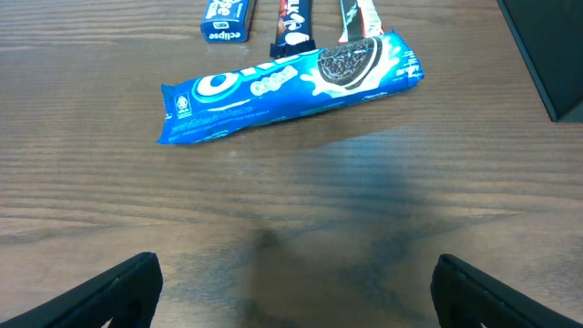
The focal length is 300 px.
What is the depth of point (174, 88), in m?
0.200
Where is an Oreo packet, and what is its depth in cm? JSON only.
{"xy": [321, 80], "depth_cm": 19.3}
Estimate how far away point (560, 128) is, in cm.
20.5
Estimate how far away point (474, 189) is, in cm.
18.9
